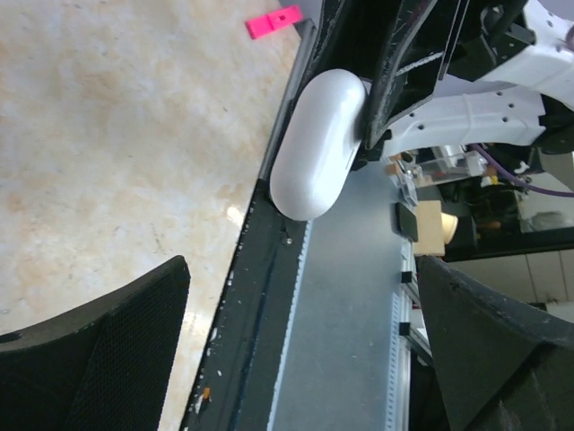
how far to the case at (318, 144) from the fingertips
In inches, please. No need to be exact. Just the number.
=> 2
